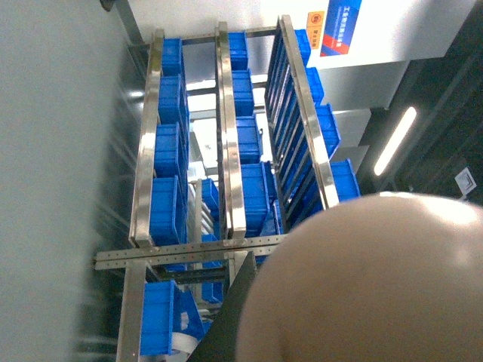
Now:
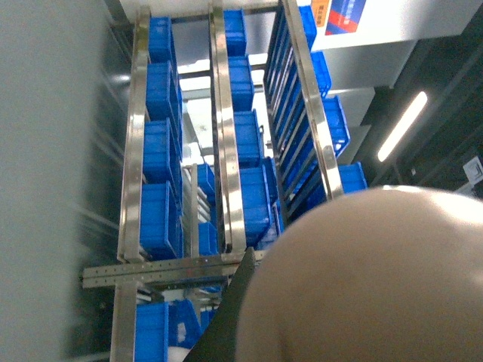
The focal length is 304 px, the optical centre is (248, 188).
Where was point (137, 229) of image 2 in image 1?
[147, 216]
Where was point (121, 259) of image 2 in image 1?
[132, 242]
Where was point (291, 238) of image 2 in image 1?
on the gripper
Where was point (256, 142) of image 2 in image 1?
[256, 141]
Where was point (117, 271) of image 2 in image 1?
[127, 255]
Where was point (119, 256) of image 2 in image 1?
[130, 239]
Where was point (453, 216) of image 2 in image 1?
on the gripper
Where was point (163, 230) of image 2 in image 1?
[171, 217]
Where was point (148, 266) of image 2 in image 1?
[156, 251]
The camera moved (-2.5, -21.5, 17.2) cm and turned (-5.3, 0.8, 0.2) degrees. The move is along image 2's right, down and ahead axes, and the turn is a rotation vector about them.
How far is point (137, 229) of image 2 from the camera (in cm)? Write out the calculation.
Same point in image 1: (147, 216)
Lens distortion: small
Corrected for the turn = (147, 216) rotated by (5.3, -0.8, -0.2) degrees = (143, 188)
Disparity in y = 188 - 229 = -41 px
Pixels from centre = 188 - 188 = 0 px
Depth = (focal length * move down - pixels from centre * move ahead) / disparity = (304 * (-21.5) - 0 * 17.2) / (-41) = (-6536 - 0) / (-41) = -6536 / (-41) = 159.4 cm
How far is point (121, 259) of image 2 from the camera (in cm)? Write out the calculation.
Same point in image 1: (132, 242)
Lens distortion: small
Corrected for the turn = (132, 242) rotated by (5.3, -0.8, -0.2) degrees = (129, 214)
Disparity in y = 214 - 259 = -45 px
Pixels from centre = 214 - 188 = 26 px
Depth = (focal length * move down - pixels from centre * move ahead) / disparity = (304 * (-21.5) - 26 * 17.2) / (-45) = (-6536 - 447.2) / (-45) = -6983.2 / (-45) = 155.2 cm
